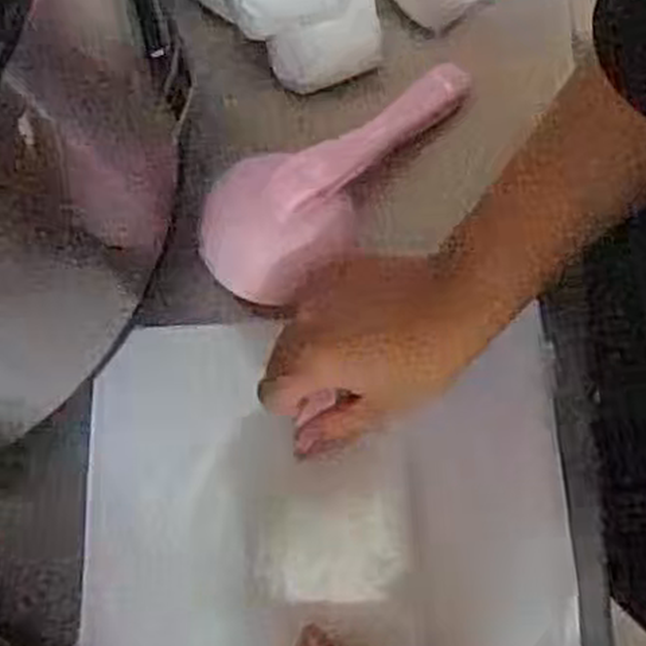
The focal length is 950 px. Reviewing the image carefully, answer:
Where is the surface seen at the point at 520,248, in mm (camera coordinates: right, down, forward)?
(103, -40, 496)

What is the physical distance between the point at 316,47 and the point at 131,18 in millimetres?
137

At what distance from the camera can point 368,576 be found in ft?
1.75

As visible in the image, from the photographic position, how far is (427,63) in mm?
638

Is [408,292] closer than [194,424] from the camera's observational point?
Yes

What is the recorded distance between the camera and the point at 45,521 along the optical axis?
1.781ft

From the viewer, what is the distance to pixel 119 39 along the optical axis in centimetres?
50.4

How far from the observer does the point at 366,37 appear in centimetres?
60.7

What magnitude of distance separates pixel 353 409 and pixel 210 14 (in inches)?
11.55

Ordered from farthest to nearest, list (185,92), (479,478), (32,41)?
(479,478), (185,92), (32,41)

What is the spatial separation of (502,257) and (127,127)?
221mm

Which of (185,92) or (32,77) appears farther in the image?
(185,92)

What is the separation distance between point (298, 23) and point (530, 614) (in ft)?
1.24

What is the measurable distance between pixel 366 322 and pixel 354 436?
75mm

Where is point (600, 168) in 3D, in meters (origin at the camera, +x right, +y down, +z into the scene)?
(0.139, -0.077, 0.466)

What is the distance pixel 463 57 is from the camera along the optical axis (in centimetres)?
65.0

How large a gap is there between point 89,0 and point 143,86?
0.06m

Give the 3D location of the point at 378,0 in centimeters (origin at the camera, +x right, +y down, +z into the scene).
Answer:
(3.8, -21.7, 61.7)

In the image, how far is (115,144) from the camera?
0.53 meters

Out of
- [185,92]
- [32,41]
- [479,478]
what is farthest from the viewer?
[479,478]

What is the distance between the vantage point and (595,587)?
55.1 centimetres

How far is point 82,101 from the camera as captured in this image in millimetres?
511

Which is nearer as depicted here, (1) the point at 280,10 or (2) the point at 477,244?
(2) the point at 477,244
